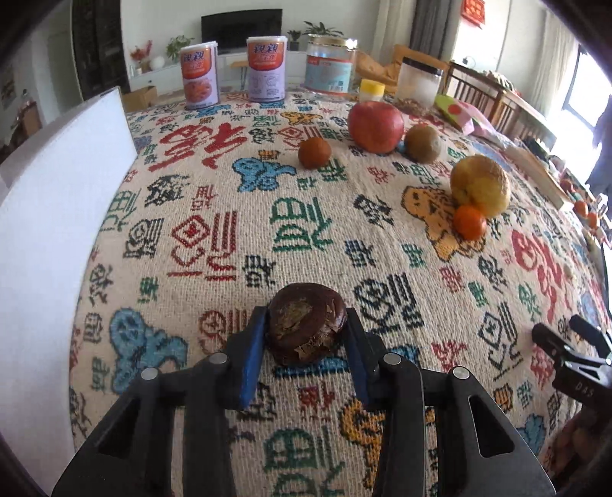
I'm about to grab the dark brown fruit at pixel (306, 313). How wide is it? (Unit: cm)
3.4

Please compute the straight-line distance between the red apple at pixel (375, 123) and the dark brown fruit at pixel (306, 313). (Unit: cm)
20.7

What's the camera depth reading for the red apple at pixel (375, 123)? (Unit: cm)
21.1

